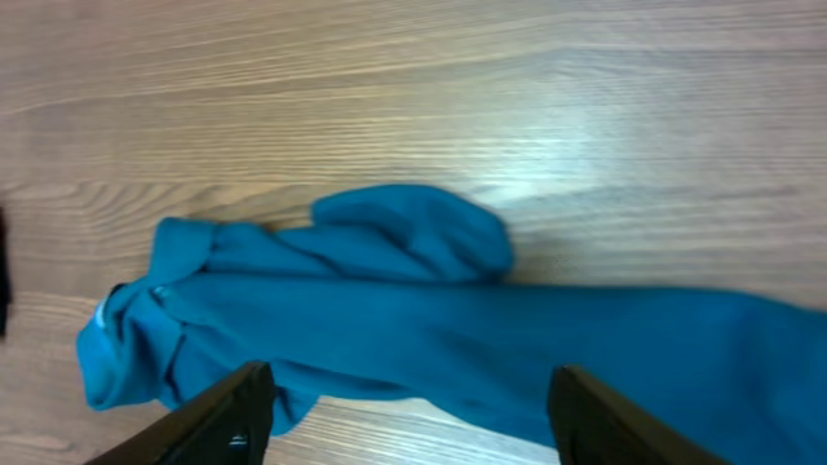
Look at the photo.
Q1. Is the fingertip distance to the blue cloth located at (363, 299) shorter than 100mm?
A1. nope

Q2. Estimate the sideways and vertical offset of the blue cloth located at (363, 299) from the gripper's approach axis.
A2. 36mm to the left, then 107mm down

